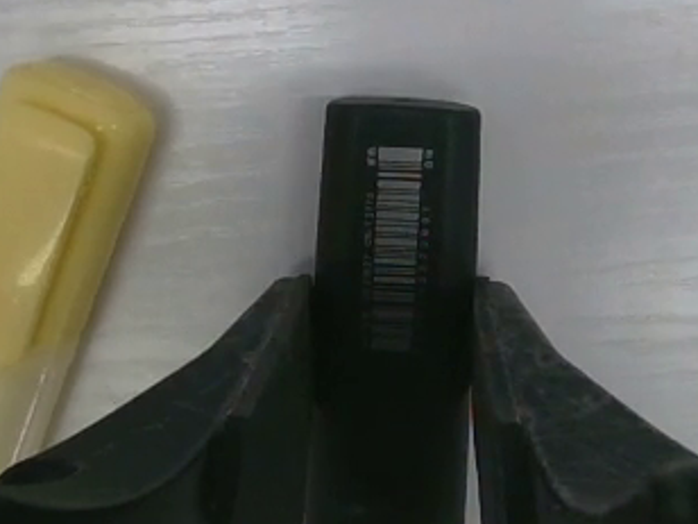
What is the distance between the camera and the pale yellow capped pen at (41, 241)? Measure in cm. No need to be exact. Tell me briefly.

It's about 13 cm away.

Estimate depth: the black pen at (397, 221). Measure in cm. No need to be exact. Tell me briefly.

I'd estimate 14 cm.

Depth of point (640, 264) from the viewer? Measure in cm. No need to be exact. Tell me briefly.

The depth is 14 cm.

